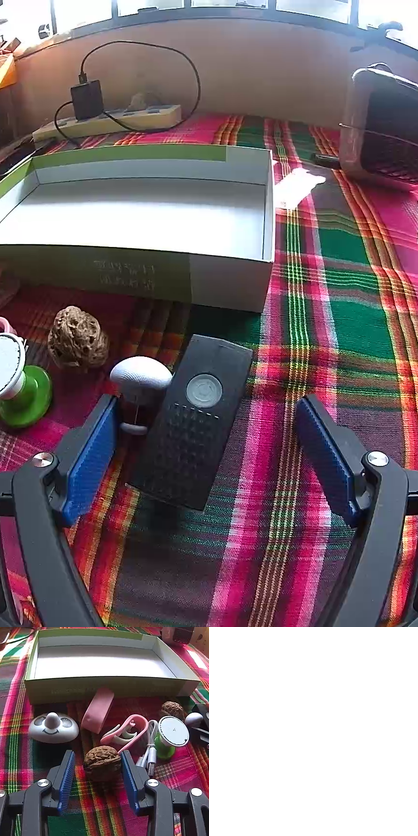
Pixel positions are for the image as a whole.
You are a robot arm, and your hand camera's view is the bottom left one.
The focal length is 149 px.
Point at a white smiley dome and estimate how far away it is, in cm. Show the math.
Pixel: (53, 727)
Endpoints: (53, 712), (53, 743)
Apparent span = 743 - 712 = 31 px
Actual span ≈ 2.5 cm
Depth = focal length × actual span / apparent span = 149 × 2.5 / 31 = 12.0 cm
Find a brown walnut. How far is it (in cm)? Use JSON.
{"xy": [102, 763], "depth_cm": 10.7}
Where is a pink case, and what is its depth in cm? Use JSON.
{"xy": [98, 713], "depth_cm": 13.5}
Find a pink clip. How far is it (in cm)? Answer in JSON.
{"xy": [128, 731], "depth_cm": 14.0}
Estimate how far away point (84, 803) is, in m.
0.104
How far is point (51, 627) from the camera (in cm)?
32.4
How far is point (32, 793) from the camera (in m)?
0.065
